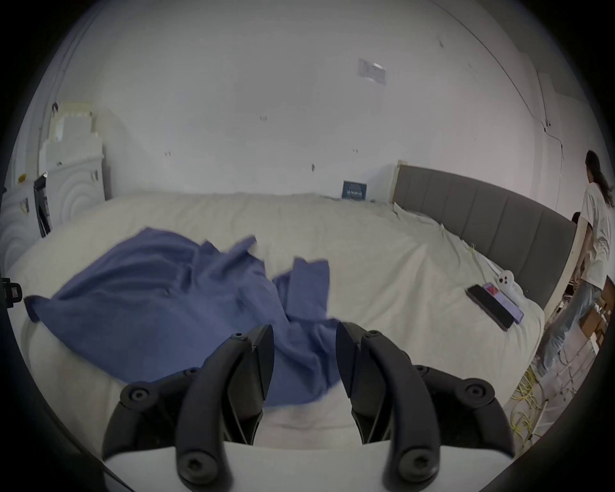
Prompt: Which is closer: the point at (183, 361), the point at (212, 131)?
Response: point at (183, 361)

Prompt: Which is closer: the point at (437, 132), the point at (189, 214)?
Response: point at (189, 214)

Prompt: Which is closer: the point at (391, 204), the point at (462, 281)?
Response: point at (462, 281)

Prompt: How far is it from the point at (212, 131) over to the point at (189, 214) (inches)? Just the number.
Response: 26.9

